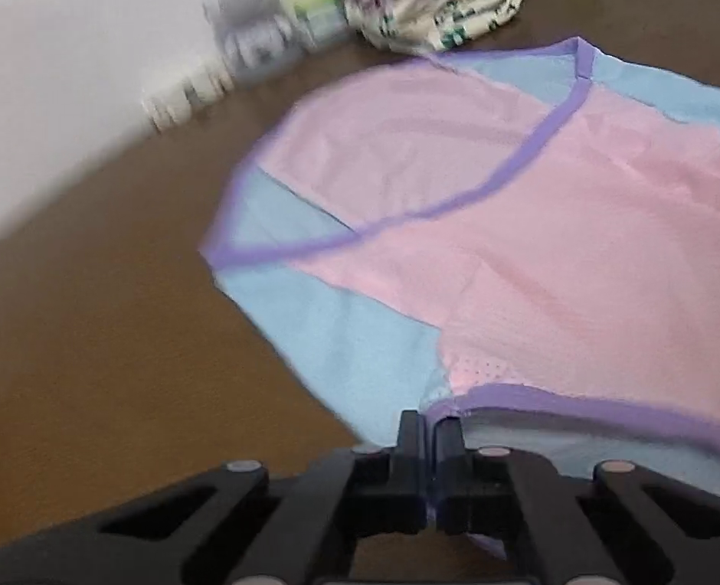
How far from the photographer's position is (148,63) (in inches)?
23.46

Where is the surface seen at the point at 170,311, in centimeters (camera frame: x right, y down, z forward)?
(-10.9, 1.1, 31.5)

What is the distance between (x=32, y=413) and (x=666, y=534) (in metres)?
0.340

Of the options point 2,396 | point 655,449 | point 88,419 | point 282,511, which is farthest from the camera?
point 2,396

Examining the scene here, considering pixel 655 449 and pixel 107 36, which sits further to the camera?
pixel 107 36

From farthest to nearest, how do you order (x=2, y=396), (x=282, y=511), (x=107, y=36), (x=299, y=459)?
1. (x=107, y=36)
2. (x=2, y=396)
3. (x=299, y=459)
4. (x=282, y=511)

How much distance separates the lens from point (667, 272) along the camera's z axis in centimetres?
20.4

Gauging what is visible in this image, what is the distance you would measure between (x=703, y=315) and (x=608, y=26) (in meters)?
0.320

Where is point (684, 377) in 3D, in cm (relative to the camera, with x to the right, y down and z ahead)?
(11.0, 2.9, 17.0)

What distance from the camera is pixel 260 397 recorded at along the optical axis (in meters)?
0.241

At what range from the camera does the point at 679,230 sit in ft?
0.709

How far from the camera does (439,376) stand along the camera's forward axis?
0.210 meters

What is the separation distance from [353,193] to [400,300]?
0.104m

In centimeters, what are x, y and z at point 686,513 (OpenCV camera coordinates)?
(5.0, 3.5, 7.3)

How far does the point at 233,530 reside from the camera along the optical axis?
0.080 meters

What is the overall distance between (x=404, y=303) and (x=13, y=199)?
1.955 ft

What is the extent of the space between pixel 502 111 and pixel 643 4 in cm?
22.4

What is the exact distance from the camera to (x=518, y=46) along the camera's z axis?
1.359 ft

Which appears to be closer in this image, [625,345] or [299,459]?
[625,345]

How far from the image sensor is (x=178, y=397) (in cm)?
26.1

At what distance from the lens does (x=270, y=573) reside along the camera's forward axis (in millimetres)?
64

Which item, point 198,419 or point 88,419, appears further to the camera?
point 88,419

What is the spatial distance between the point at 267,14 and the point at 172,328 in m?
0.417
